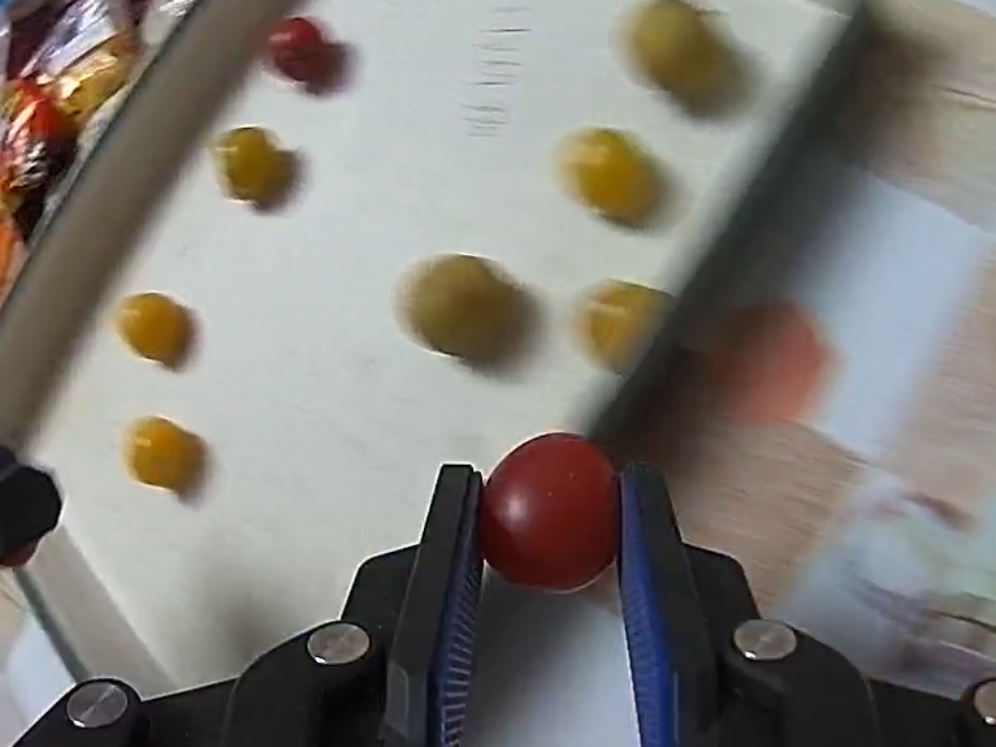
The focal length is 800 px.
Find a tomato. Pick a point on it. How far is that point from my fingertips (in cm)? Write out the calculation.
Where the fingertips would meet: at (551, 510), depth ≈ 12.9 cm
Tomato: at (553, 496), depth ≈ 11.2 cm
Forward = object depth − fingertip depth = 11.2 − 12.9 = -1.7 cm
Right of the fingertips ≈ 0.0 cm
Down from the fingertips ≈ -0.7 cm
Straight-line distance = √(forward² + right² + down²) = √((-1.7)² + 0.0² + (-0.7)²) = 1.8 cm
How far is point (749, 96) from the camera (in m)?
0.206
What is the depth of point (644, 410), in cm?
19.4
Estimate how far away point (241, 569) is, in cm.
21.5
